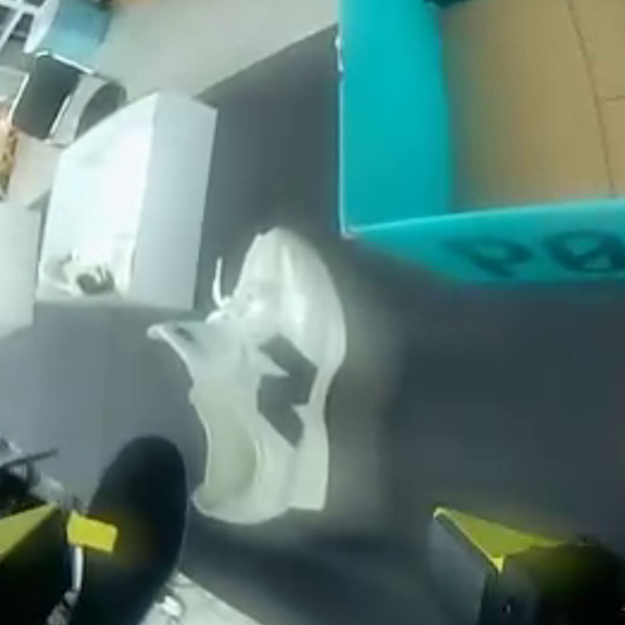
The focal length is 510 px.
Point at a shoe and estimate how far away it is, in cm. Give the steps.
Location: (262, 357)
Edges: (236, 287), (297, 509)
Size in pixels = √((297 − 236)² + (509 − 287)²) = 230 px
True size ≈ 22.0 cm
Depth = focal length × true size ÷ size in pixels = 510 × 22.0 ÷ 230 = 48.8 cm
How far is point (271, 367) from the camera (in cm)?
45.1
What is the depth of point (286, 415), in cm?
45.1
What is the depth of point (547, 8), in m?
0.321
